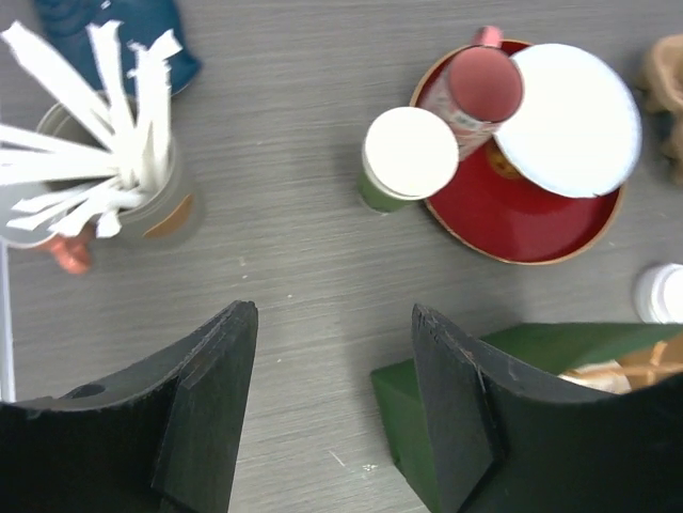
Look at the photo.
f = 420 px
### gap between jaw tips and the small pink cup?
~35.6 cm

